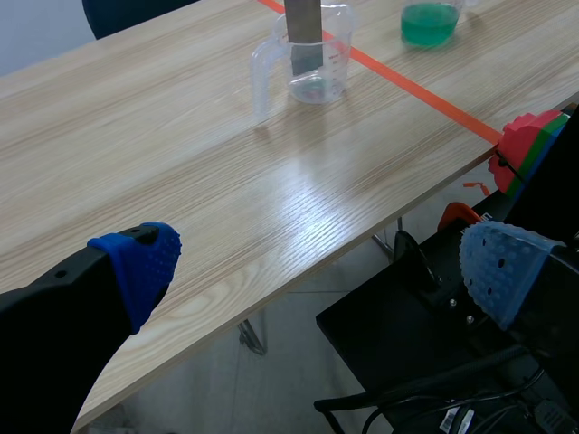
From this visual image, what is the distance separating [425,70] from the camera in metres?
0.46

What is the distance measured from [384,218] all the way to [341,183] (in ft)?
0.19

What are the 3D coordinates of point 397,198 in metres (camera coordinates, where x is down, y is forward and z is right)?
(-0.026, 0.348, 0.103)

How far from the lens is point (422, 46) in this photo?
19.54 inches

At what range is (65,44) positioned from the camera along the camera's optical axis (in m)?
0.89

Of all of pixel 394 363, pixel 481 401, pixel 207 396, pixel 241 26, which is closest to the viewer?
pixel 481 401

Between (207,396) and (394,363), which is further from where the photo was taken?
(207,396)

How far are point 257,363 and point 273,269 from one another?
74.4 cm

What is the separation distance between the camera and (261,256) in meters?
0.33

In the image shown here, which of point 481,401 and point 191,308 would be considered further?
point 481,401

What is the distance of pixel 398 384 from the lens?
450 mm

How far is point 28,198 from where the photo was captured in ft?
1.32

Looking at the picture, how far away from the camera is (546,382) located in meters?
0.41

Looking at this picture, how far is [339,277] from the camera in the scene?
43.08 inches

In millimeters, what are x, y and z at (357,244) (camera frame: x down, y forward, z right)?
(19, 334, 62)

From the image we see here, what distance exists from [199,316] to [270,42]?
0.29 metres

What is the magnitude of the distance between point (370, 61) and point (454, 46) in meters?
0.12

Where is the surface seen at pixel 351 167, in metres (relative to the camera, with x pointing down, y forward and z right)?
(-0.061, 0.378, 0.063)

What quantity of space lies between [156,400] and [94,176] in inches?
30.06

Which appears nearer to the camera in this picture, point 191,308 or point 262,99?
point 191,308

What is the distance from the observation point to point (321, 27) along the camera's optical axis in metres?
0.41

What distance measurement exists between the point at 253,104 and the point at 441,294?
37.0cm

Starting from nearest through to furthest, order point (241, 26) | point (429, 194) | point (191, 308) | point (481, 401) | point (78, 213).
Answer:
point (191, 308) → point (429, 194) → point (78, 213) → point (481, 401) → point (241, 26)
